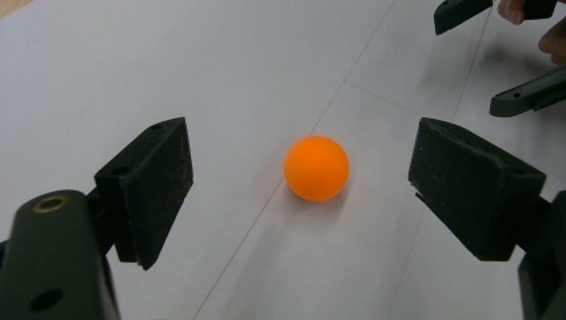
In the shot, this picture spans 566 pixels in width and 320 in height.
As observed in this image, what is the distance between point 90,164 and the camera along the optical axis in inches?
7.67

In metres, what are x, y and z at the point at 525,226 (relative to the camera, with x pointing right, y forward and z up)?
(0.061, 0.072, -0.017)

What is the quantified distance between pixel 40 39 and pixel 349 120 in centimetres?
27.7

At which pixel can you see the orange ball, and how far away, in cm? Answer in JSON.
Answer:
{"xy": [317, 167], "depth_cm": 16.1}

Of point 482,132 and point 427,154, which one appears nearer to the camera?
point 427,154

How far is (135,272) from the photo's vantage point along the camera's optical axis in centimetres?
16.3

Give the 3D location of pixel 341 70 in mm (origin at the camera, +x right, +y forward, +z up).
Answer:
(51, 253, 79)

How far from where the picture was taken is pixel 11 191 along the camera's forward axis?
0.18 metres

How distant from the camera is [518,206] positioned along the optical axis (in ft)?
0.23

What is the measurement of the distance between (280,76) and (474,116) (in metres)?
0.16

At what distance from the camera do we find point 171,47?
255 mm

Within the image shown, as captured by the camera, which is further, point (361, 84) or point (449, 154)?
point (361, 84)

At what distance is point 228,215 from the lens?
182 mm

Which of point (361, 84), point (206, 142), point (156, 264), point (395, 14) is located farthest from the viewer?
point (395, 14)

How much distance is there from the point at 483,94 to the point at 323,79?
13.9 centimetres

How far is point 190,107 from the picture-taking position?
8.78 inches

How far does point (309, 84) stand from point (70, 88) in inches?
7.50

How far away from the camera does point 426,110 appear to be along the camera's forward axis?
0.770ft
